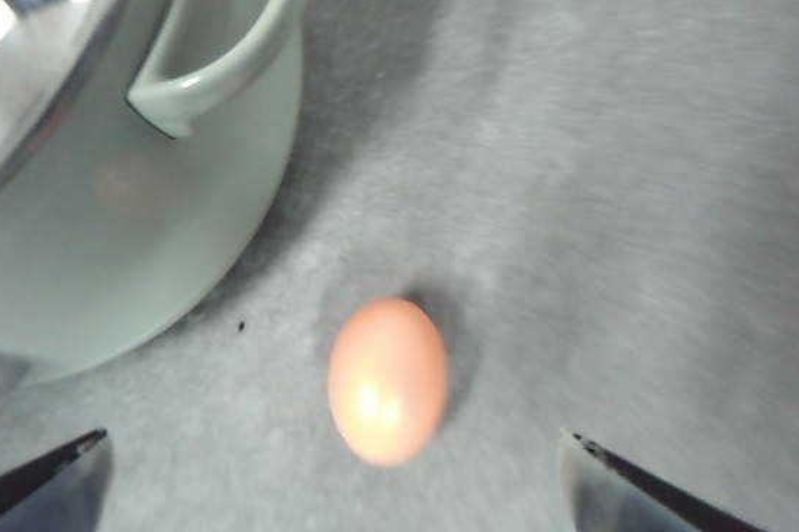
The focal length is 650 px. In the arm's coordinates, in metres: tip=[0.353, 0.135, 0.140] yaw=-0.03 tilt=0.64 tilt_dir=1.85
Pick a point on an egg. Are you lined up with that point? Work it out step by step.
Egg: at (386, 379)
Where the gripper would land if lowered straight down: (411, 459)
Offset right in the image ≈ -0.006 m
Offset up in the image ≈ 0.027 m
Image right, in the arm's axes = (cos(yaw), sin(yaw)) = (cos(-0.03), sin(-0.03)) = (1.000, -0.030)
Image up, in the arm's axes = (-sin(yaw), cos(yaw)) = (0.030, 1.000)
Move = offset right · image right + offset up · image up = -0.006 · (1.000, -0.030) + 0.027 · (0.030, 1.000) = (-0.005, 0.027) m
Target = tip + move = (0.353, 0.135) + (-0.005, 0.027) = (0.348, 0.162) m
Distance to move = √((-0.005)² + 0.027²) = 0.027 m
Lined up (within 0.02 m)? 0.027 ≥ 0.02, so no
